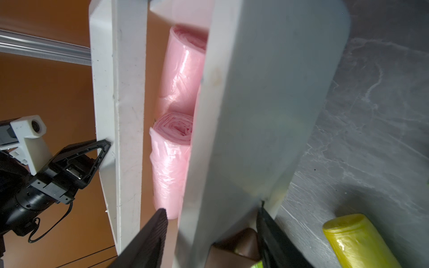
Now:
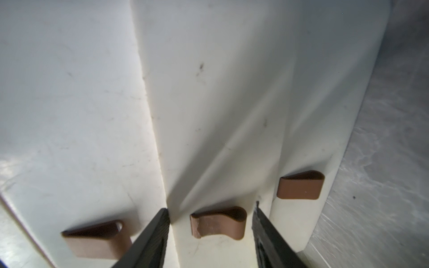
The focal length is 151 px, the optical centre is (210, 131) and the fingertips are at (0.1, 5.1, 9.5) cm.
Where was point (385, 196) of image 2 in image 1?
[331, 166]
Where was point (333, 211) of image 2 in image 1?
[300, 180]
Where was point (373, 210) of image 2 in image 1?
[324, 175]
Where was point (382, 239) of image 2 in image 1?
[327, 190]
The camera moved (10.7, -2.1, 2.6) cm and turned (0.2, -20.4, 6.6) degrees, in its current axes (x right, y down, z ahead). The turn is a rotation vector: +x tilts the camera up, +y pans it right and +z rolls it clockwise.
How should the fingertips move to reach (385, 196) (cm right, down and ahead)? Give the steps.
In image 1: (331, 166)
Lens distortion: small
Without the rotation = (331, 166) rotated by (-0.2, 20.4, -6.6) degrees = (469, 159)
Disparity in x = 469 - 385 = 84 px
Pixels from centre = 469 - 210 = 259 px
Depth = (focal length · move right - pixels from centre · move ahead) / disparity = (151 · 10.7 - 259 · 2.6) / 84 = (1615.7 - 673.4) / 84 = 942.3 / 84 = 11.2 cm
Right of the camera ≈ 13.1 cm
Down from the camera ≈ 4.6 cm
From the fingertips = (right, down, depth) - fingertips = (13.1, 4.6, 11.2) - (0.1, 5.1, 9.5) = (13.0, -0.5, 1.7) cm
If I closed now, would that point be between the fingertips? no
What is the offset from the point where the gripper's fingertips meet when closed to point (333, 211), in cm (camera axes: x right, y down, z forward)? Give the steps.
In image 1: (300, 180)
Lens distortion: small
Without the rotation = (300, 180) rotated by (-0.2, 20.4, -6.6) degrees = (406, 181)
Disparity in x = 406 - 333 = 73 px
Pixels from centre = 406 - 210 = 196 px
Depth = (focal length · move right - pixels from centre · move ahead) / disparity = (151 · 10.7 - 196 · 2.6) / 73 = (1615.7 - 509.6) / 73 = 1106.1 / 73 = 15.2 cm
Right of the camera ≈ 12.5 cm
Down from the camera ≈ 7.6 cm
From the fingertips = (right, down, depth) - fingertips = (12.5, 7.6, 15.2) - (0.1, 5.1, 9.5) = (12.4, 2.5, 5.7) cm
If I closed now, would that point be between the fingertips? no
